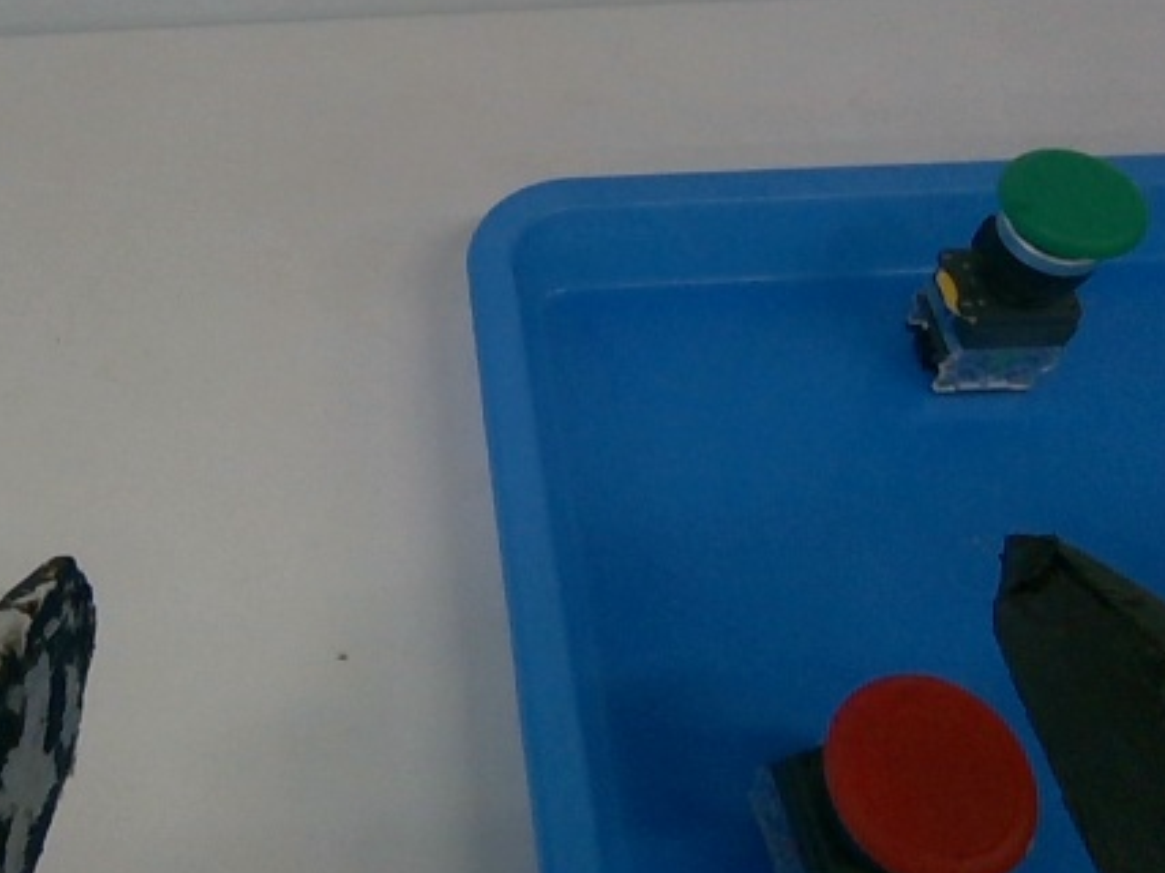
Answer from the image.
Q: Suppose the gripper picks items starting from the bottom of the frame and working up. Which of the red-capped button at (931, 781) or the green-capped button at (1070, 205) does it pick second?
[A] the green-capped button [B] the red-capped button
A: [A] the green-capped button
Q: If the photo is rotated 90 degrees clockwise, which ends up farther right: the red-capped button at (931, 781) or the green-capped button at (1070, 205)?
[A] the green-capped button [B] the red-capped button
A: [A] the green-capped button
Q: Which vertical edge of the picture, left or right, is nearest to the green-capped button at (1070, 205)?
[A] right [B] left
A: [A] right
